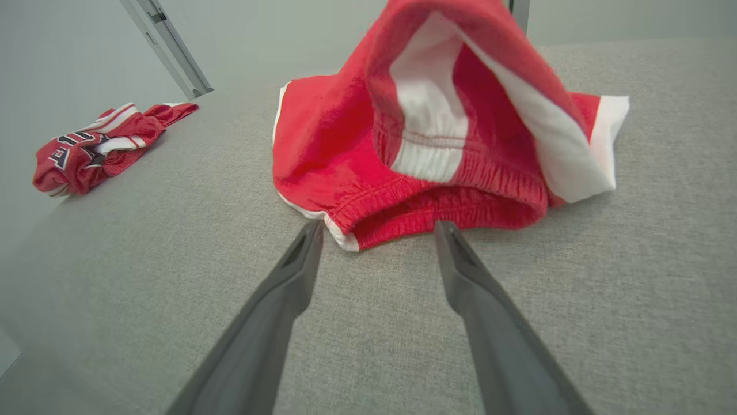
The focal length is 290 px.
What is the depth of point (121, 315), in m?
0.227
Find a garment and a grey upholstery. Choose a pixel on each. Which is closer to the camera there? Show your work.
Garment: at (446, 133), depth ≈ 10.4 cm
Grey upholstery: at (134, 272), depth ≈ 24.7 cm
Depths: 10.4 < 24.7
Closer to the camera: garment
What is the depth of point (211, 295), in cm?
20.8
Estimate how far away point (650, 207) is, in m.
0.158
